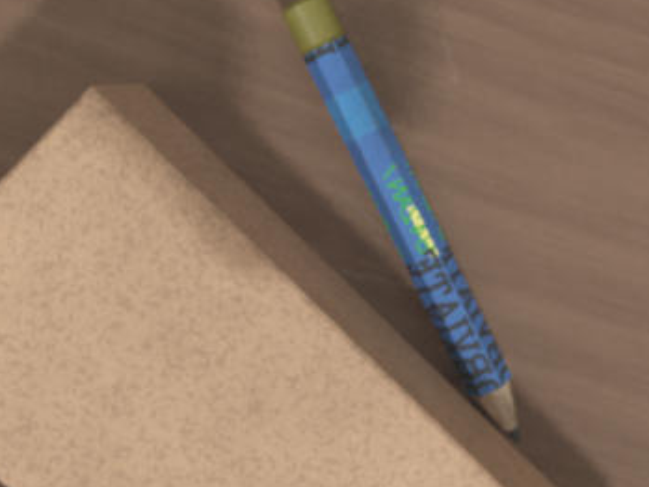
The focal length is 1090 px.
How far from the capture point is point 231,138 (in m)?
0.23

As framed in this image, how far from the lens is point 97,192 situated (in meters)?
0.19

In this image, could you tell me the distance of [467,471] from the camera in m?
0.20

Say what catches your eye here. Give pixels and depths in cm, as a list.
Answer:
- pencil (402, 205): 22.2 cm
- box (218, 402): 19.7 cm

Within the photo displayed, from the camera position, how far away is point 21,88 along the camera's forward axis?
0.761 feet

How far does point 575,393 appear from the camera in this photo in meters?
0.23

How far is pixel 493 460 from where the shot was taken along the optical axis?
209 millimetres
